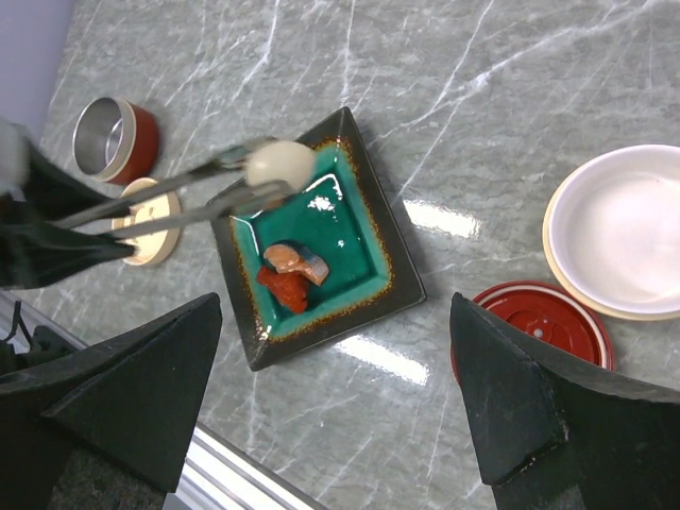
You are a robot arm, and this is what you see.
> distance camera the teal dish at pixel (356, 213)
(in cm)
41.0 centimetres from the camera.
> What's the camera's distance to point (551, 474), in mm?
It's roughly 74 millimetres from the lens.
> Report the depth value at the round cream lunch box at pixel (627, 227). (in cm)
Approximately 30.0 centimetres.
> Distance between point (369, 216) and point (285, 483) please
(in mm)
approx 291 millimetres
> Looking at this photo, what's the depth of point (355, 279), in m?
0.404 metres from the camera.
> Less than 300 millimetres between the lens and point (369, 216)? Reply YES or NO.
NO
